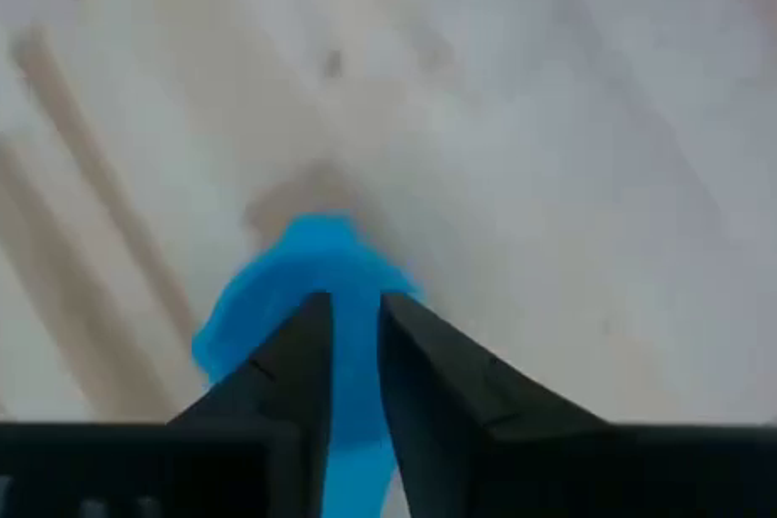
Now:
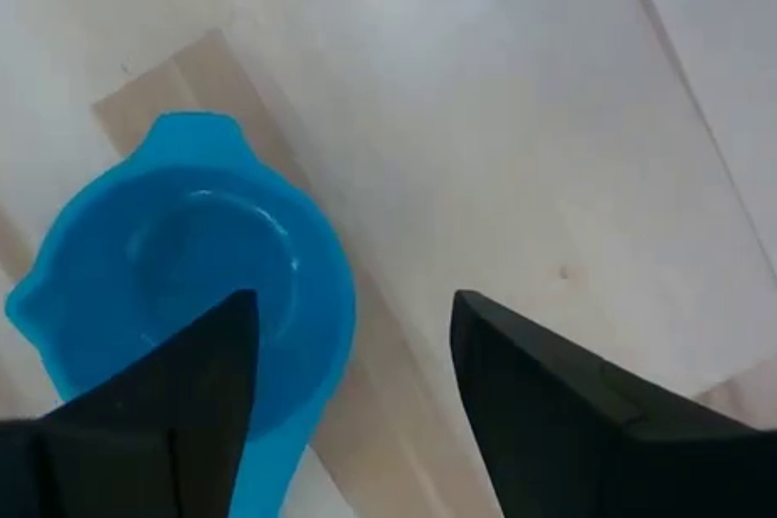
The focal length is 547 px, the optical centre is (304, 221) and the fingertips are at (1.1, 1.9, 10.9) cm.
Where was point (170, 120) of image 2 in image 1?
[302, 219]
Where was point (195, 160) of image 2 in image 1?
[322, 248]
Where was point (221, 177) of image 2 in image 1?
[336, 257]
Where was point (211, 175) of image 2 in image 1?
[330, 256]
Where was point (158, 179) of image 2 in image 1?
[295, 261]
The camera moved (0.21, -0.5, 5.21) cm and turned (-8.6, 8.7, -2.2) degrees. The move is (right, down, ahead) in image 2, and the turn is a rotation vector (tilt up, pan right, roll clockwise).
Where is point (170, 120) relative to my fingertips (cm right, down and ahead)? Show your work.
Same point in image 1: (302, 219)
Lens distortion: small
Corrected for the turn = (302, 219) rotated by (8.6, -8.7, 2.2) degrees = (219, 134)
Disparity in x = 219 - 170 = 49 px
Pixels from centre = 219 - 304 = -85 px
Depth = (focal length · move right - pixels from centre · move ahead) / disparity = (547 · 0.21 - (-85) · 5.21) / 49 = (114.87 - (-442.85)) / 49 = 557.72 / 49 = 11.4 cm
Right of the camera = (x - centre x) · depth / focal length = (170 - 304) · 11.4 / 547 = -2.8 cm
Down from the camera = (y - centre y) · depth / focal length = (120 - 221) · 11.4 / 547 = -2.1 cm
From the fingertips = (right, down, depth) - fingertips = (-2.8, -2.1, 11.4) - (1.1, 1.9, 10.9) = (-3.9, -4.0, 0.5) cm
Between the fingers? no
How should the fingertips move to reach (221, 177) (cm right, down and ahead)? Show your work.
Same point in image 1: (336, 257)
Lens distortion: small
Corrected for the turn = (336, 257) rotated by (8.6, -8.7, 2.2) degrees = (253, 174)
Disparity in x = 253 - 221 = 32 px
Pixels from centre = 253 - 304 = -51 px
Depth = (focal length · move right - pixels from centre · move ahead) / disparity = (547 · 0.21 - (-51) · 5.21) / 32 = (114.87 - (-265.71)) / 32 = 380.58 / 32 = 11.9 cm
Right of the camera = (x - centre x) · depth / focal length = (221 - 304) · 11.9 / 547 = -1.8 cm
Down from the camera = (y - centre y) · depth / focal length = (177 - 221) · 11.9 / 547 = -1.0 cm
From the fingertips = (right, down, depth) - fingertips = (-1.8, -1.0, 11.9) - (1.1, 1.9, 10.9) = (-2.9, -2.9, 1.0) cm
Between the fingers? no
